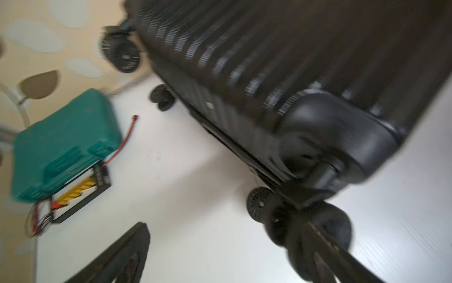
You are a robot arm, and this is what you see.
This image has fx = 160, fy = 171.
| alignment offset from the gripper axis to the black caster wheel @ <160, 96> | left: 0.162 meters, up: 0.000 meters |
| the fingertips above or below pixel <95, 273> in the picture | above |
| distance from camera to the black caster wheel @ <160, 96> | 0.398 meters |
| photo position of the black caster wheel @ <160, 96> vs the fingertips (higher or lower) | higher |
